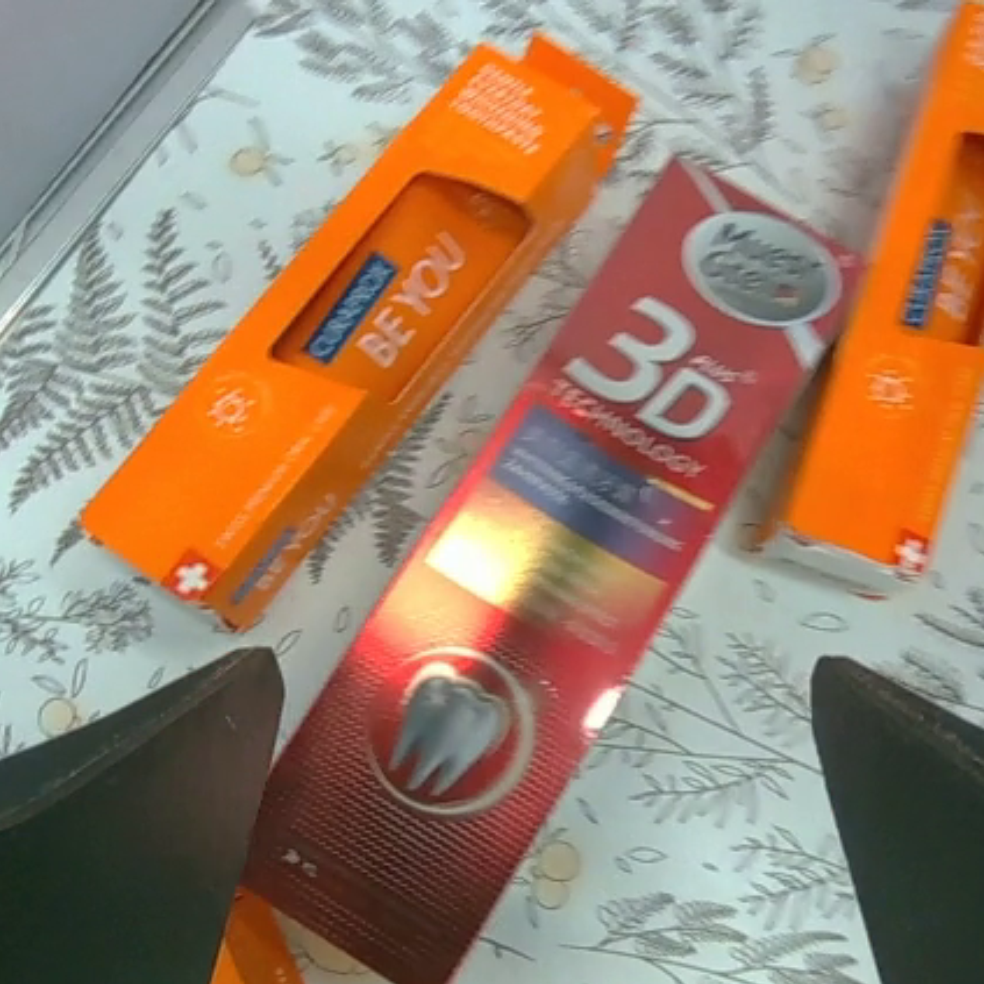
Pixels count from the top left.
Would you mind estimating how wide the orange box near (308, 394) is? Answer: 0.05 meters.
